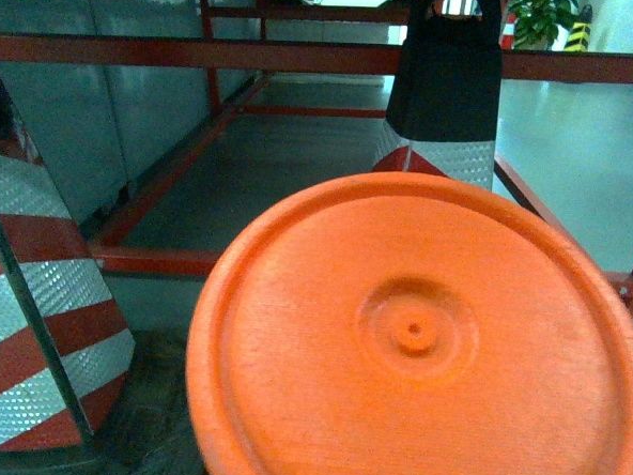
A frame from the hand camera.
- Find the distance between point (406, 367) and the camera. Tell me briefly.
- Roughly 113 mm from the viewpoint.
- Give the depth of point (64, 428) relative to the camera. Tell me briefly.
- Approximately 566 mm.
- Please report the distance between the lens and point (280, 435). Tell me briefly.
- That's 104 mm.
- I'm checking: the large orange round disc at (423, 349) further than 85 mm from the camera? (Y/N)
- Y.
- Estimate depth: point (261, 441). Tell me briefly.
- Around 103 mm.
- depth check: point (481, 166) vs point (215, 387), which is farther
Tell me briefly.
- Point (481, 166) is the more distant one.
